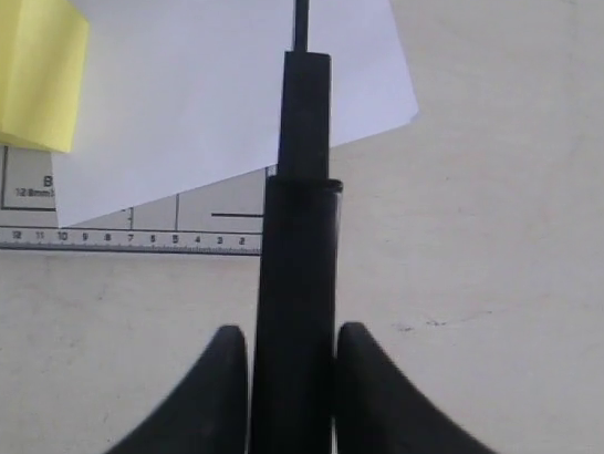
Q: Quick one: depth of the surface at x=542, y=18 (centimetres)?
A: 28.8
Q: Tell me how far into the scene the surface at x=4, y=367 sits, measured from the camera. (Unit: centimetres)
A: 28.2
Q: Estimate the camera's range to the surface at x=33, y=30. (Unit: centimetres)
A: 19.5
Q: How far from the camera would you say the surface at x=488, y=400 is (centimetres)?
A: 29.0
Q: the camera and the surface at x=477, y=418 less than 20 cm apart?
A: no
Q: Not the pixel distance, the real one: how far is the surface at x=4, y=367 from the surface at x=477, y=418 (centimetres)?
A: 24.4
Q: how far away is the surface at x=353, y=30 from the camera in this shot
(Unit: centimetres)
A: 28.5
